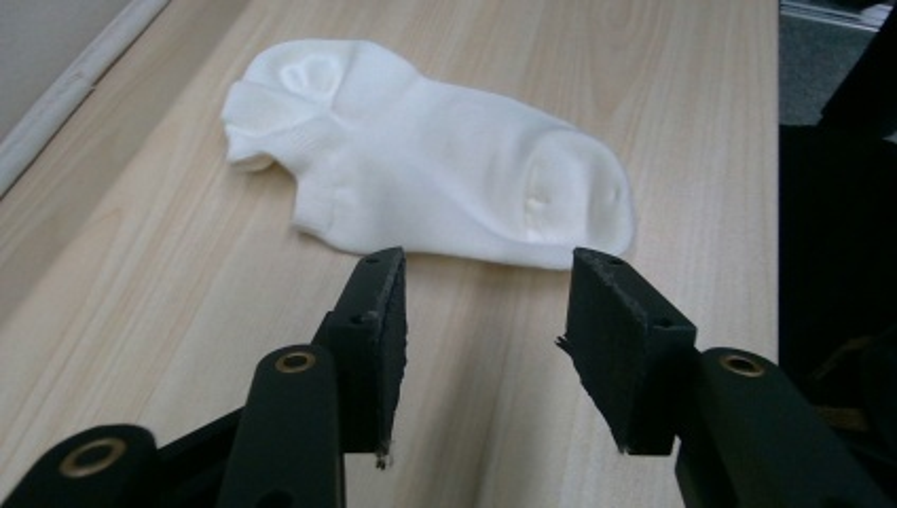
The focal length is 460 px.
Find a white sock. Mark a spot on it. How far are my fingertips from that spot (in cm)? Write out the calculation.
Where the fingertips would meet: at (487, 284), depth ≈ 11.4 cm
White sock: at (436, 168), depth ≈ 17.7 cm
Ahead = object depth − fingertip depth = 17.7 − 11.4 = 6.3 cm
Right of the fingertips ≈ -1.4 cm
Down from the fingertips ≈ -4.1 cm
Distance = √(ahead² + right² + down²) = √(6.3² + (-1.4)² + (-4.1)²) = 7.6 cm
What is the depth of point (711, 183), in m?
0.176
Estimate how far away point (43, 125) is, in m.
0.180
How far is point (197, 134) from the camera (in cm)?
18.6
